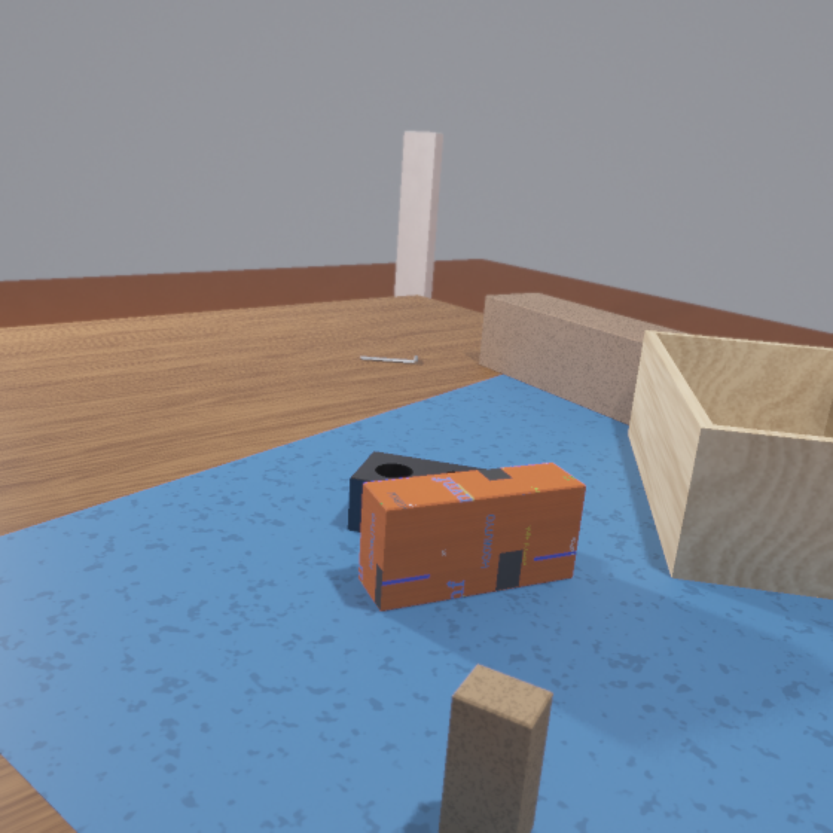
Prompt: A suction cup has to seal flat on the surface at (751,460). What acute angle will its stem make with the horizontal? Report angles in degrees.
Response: 0°

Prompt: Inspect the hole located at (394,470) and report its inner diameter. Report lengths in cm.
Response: 2.2 cm

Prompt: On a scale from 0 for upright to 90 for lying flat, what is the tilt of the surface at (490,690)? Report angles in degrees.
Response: 90°

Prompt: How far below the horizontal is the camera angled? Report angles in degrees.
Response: 19°

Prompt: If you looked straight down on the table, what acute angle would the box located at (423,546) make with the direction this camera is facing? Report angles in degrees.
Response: 66°

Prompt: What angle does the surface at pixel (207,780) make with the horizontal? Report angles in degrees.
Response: 0°

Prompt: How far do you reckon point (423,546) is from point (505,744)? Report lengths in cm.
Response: 14.7 cm

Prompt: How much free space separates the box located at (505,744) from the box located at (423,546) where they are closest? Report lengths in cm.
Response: 11.6 cm

